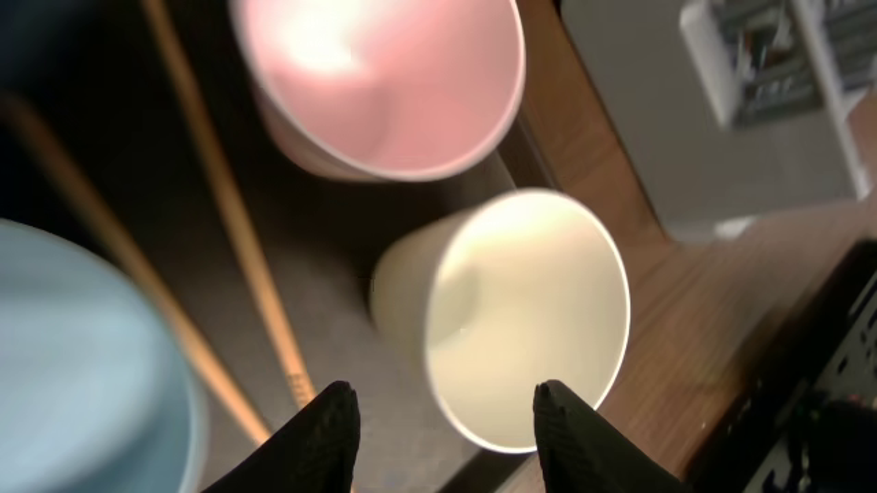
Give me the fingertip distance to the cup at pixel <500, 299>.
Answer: Close to 111 millimeters.
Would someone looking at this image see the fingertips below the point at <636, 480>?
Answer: No.
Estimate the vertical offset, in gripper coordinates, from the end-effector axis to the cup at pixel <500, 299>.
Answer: Move the gripper 38 millimeters down.
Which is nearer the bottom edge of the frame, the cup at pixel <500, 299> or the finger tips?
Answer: The finger tips are nearer the bottom of the frame than the cup at pixel <500, 299>.
